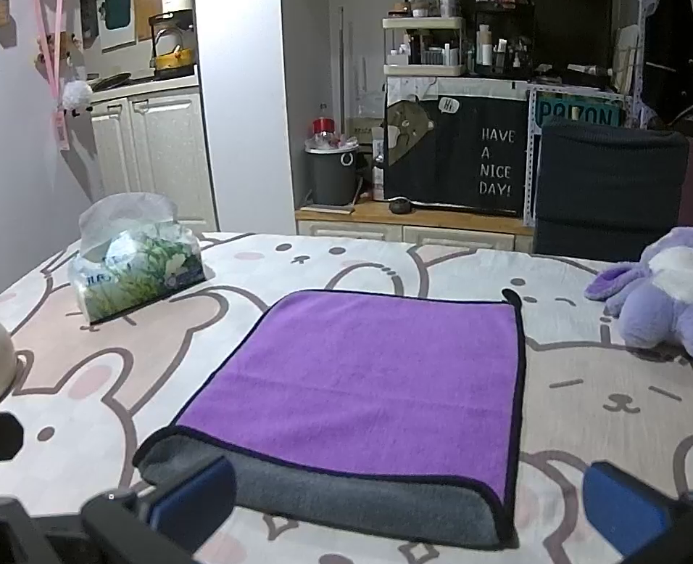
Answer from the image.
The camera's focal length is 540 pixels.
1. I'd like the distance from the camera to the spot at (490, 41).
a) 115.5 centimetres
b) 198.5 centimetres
b) 198.5 centimetres
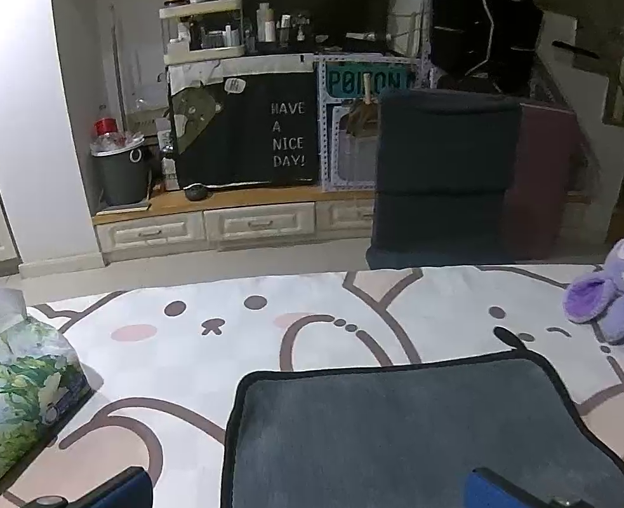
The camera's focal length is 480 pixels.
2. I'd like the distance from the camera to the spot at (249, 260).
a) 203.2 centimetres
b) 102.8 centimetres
a) 203.2 centimetres
